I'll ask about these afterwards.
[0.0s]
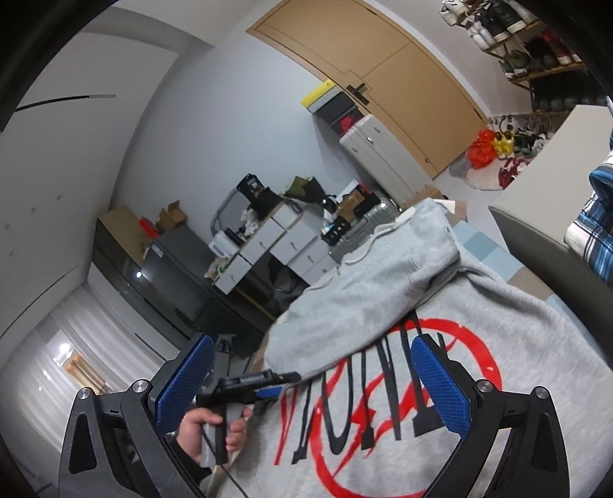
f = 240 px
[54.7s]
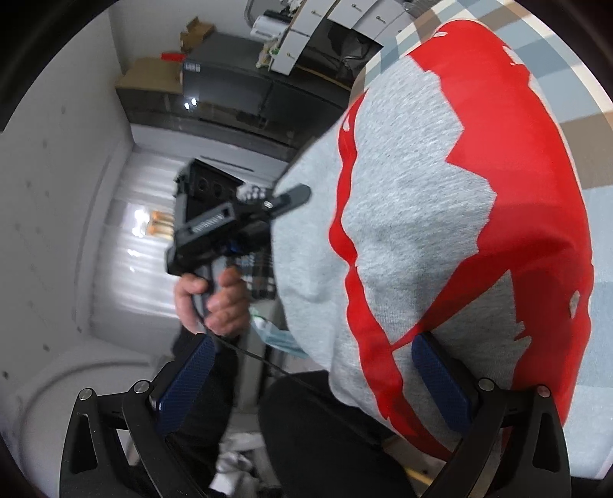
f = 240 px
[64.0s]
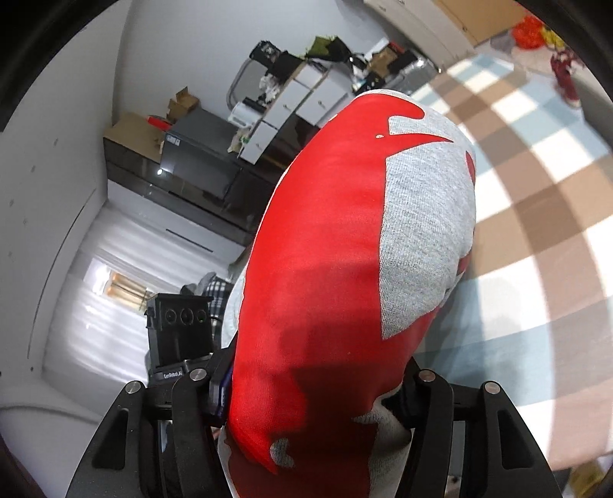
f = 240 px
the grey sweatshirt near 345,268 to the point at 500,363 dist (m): 0.17
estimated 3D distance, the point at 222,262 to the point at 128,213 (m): 1.63
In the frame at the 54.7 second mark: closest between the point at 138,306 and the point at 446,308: point at 446,308
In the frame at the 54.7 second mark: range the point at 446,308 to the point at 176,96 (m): 2.55
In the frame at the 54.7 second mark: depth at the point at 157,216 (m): 2.77
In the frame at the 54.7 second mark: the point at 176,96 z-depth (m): 1.54
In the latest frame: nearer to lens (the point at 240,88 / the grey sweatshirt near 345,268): grey sweatshirt near 345,268
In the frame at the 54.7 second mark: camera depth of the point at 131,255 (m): 2.66
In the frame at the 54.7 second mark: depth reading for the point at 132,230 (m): 2.63
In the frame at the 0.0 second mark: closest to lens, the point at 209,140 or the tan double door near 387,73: tan double door near 387,73
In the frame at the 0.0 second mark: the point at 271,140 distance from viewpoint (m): 1.63
